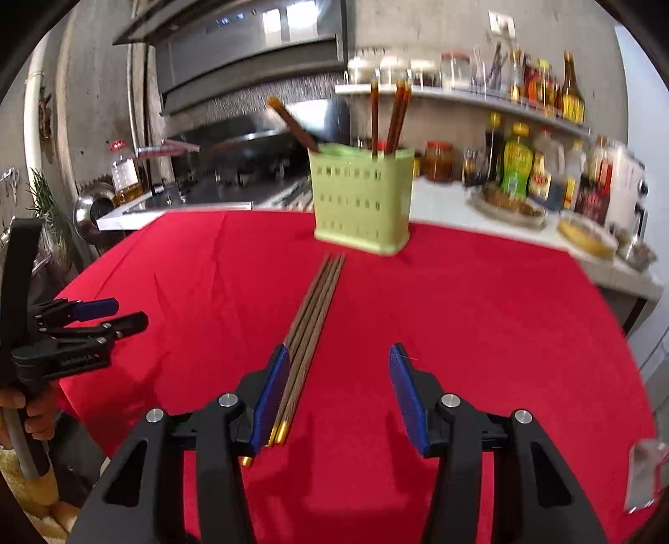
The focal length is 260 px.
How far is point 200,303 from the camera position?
0.924 ft

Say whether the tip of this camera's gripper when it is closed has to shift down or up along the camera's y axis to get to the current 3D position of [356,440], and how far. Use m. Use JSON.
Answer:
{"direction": "down", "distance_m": 0.071}

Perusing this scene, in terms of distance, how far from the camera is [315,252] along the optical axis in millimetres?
364

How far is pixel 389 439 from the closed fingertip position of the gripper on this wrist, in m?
0.082

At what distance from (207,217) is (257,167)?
0.248 m

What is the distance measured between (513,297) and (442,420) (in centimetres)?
27.1

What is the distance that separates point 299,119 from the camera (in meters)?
0.773

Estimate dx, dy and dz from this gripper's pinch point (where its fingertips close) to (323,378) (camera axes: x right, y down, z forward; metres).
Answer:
(-0.013, 0.038, 0.071)

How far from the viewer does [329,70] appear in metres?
0.621

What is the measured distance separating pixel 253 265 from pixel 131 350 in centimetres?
20.2

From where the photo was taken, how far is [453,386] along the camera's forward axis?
0.602ft

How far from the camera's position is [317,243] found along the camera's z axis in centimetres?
38.8

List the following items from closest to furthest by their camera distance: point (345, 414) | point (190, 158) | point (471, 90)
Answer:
point (345, 414)
point (471, 90)
point (190, 158)

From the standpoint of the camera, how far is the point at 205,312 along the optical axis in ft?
0.881

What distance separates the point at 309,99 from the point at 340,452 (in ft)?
3.136

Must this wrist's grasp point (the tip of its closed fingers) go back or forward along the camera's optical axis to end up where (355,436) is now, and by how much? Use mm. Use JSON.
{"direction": "forward", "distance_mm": 29}

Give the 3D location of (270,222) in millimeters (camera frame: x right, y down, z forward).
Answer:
(-126, -119, 464)

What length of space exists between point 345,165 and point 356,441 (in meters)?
0.307

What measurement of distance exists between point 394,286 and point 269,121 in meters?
0.864

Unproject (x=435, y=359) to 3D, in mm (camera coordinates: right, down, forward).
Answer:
(85, 64, 207)

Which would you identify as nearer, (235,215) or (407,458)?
(407,458)

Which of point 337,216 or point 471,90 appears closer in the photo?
point 337,216

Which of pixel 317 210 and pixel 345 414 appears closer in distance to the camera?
pixel 345 414

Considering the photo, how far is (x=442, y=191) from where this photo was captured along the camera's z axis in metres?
0.637

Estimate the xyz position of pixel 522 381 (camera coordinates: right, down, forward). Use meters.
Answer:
(0.164, 0.084, 0.175)

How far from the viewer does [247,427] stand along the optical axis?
0.213 ft

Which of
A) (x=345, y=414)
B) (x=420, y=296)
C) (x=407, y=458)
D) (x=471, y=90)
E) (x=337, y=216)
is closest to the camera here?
(x=407, y=458)
